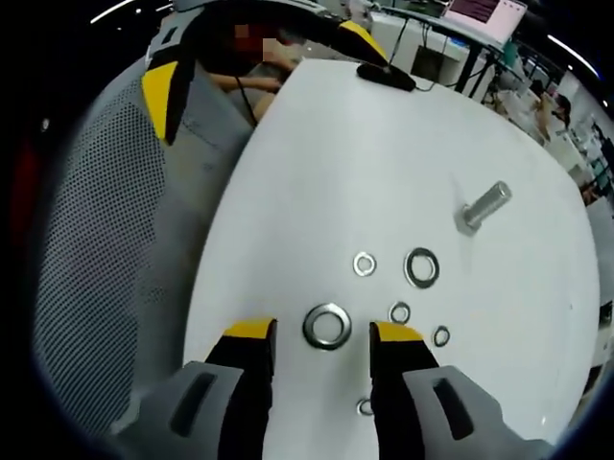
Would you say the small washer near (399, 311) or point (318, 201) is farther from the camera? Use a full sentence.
Seen from the camera, of the small washer near (399, 311) and point (318, 201) the further one is point (318, 201).
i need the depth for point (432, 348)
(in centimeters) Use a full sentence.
Measured from the camera, point (432, 348) is 12.7 centimeters away.
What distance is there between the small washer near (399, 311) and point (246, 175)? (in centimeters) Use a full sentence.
Going straight from the small washer near (399, 311) to point (246, 175) covers 18.7 centimeters.
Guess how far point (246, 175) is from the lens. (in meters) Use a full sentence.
From where the picture was taken, point (246, 175) is about 0.190 meters away.
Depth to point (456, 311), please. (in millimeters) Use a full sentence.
Point (456, 311) is at a depth of 137 millimeters.
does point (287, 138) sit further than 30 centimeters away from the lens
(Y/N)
N
